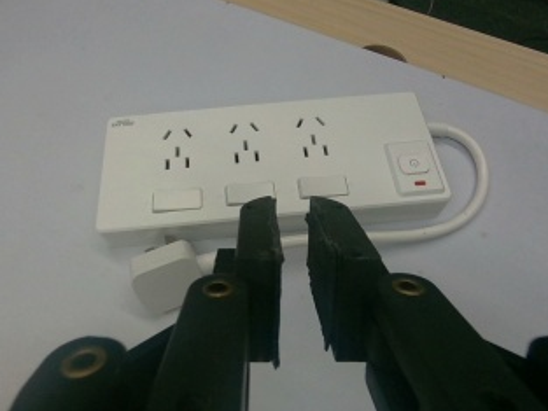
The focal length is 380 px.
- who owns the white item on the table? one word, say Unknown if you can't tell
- Unknown
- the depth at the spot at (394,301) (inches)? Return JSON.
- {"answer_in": 2.7}
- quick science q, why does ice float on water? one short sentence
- Ice is less dense than liquid water.
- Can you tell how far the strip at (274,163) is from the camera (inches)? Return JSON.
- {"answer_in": 9.4}
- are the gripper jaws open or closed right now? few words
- Slightly open
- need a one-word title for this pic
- Electricity
